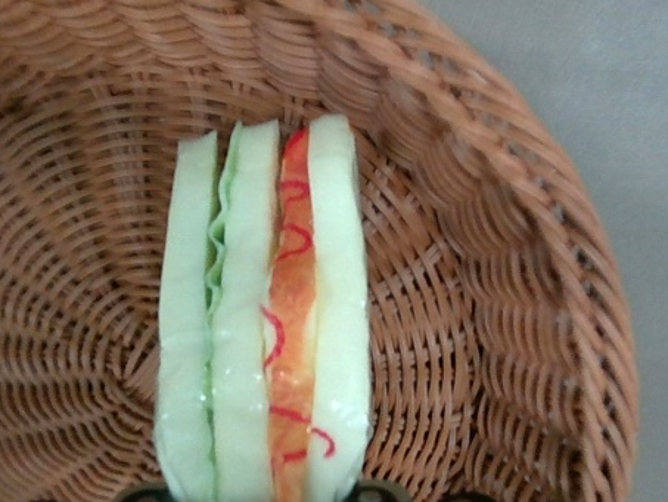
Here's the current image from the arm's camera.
> What's the distance to the reddish-brown wicker basket seen at (506, 250) from the camera position? (Unit: m) A rough figure will do. Number only.
0.17
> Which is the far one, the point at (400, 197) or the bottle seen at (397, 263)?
Can't see any bottle
> depth from camera for the point at (353, 485)
(Unit: m) A rough figure will do. Number only.
0.12
> Can you tell how far the point at (233, 479) is from the camera? (Unit: m) A rough figure will do. Number only.
0.12
> How far is the sandwich seen at (263, 338) away from the point at (34, 431)? (Unit: m) A rough figure will do. Number only.
0.14
> Locate the tape measure with one point.
No tape measure in this image
